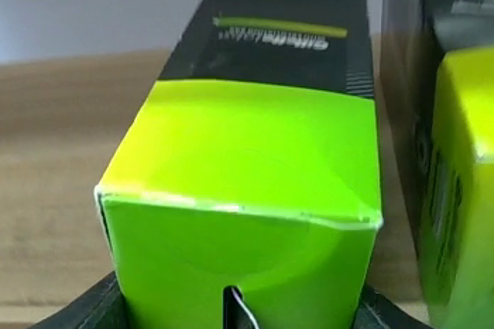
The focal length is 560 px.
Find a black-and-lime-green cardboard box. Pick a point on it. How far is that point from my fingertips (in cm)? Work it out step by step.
Where the fingertips would meet: at (224, 274), depth: about 14.9 cm
Black-and-lime-green cardboard box: at (240, 181), depth: about 10.3 cm
Forward = object depth - fingertip depth = 10.3 - 14.9 = -4.6 cm
Right of the fingertips: about 0.4 cm
Down from the fingertips: about -2.3 cm
Straight-line distance = sqrt(forward^2 + right^2 + down^2) = sqrt((-4.6)^2 + 0.4^2 + (-2.3)^2) = 5.2 cm
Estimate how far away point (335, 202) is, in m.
0.10
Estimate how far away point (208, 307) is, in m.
0.12
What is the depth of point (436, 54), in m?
0.17
